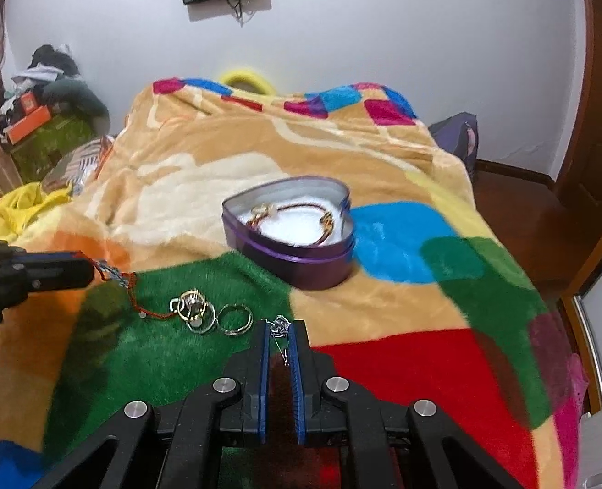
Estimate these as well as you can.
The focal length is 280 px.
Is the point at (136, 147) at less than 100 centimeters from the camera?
Yes.
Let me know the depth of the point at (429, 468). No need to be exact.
5 centimeters.
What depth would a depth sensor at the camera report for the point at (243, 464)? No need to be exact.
10 centimeters.
